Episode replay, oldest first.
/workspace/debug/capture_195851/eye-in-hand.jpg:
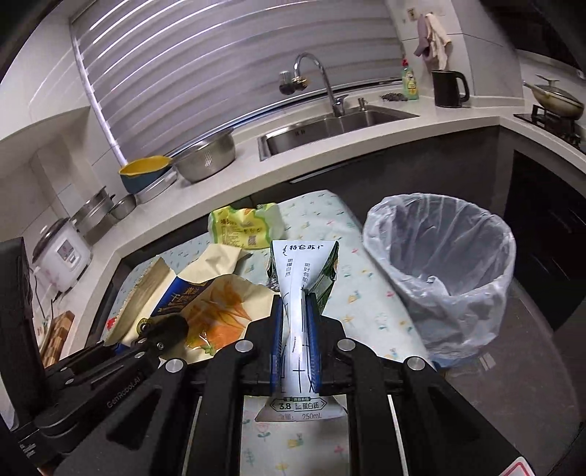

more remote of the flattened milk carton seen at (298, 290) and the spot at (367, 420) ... flattened milk carton seen at (298, 290)
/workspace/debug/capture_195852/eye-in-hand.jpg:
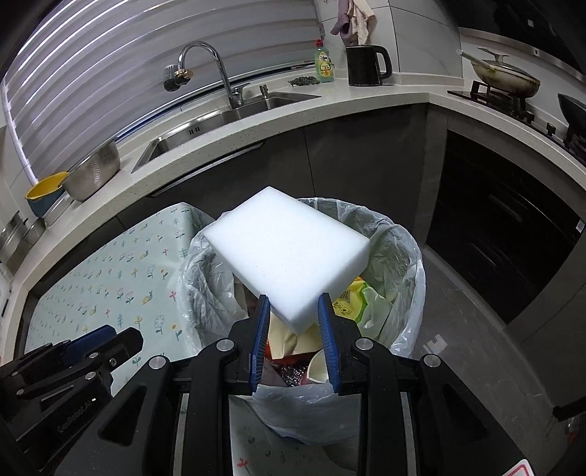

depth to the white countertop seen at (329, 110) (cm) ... 48.4
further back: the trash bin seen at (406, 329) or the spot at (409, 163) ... spot at (409, 163)
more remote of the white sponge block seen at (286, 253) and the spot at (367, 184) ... spot at (367, 184)
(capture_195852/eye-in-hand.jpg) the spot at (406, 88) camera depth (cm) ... 59.4
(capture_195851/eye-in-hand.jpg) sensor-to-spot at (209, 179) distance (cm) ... 69.8
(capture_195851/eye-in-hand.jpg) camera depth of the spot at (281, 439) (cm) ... 17.8
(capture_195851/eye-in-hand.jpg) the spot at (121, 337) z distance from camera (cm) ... 11.7
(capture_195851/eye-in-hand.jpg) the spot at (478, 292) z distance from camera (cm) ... 20.6
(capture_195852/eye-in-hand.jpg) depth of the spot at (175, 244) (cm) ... 30.5
